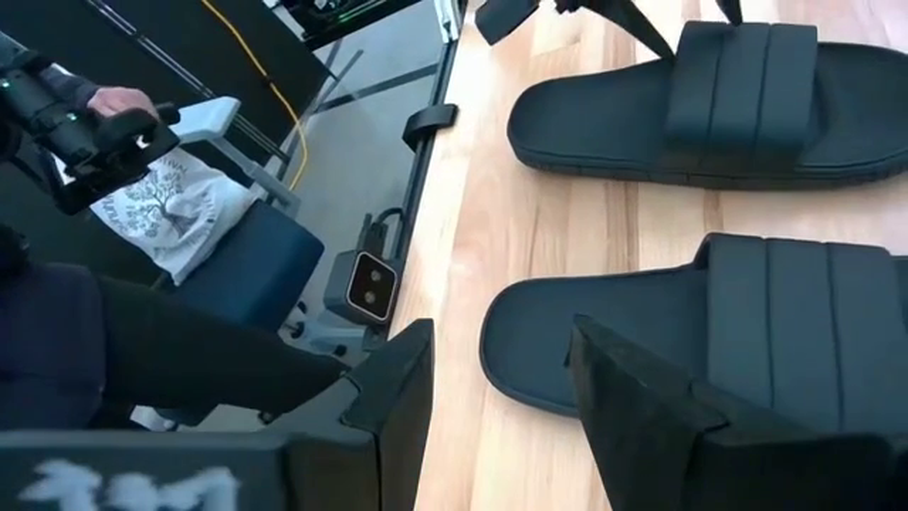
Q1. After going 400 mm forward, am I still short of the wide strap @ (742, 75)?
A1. No

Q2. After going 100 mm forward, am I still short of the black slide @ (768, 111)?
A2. Yes

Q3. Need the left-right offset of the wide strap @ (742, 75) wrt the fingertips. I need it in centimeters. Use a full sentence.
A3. The left-right offset of the wide strap @ (742, 75) with respect to the end effector is 14.1 cm right.

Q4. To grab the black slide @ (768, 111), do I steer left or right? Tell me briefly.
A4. The black slide @ (768, 111) is positioned to the gripper's right.

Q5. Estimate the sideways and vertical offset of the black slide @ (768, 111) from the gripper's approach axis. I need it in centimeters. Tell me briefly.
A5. It's 14.9 cm right and 4.4 cm up.

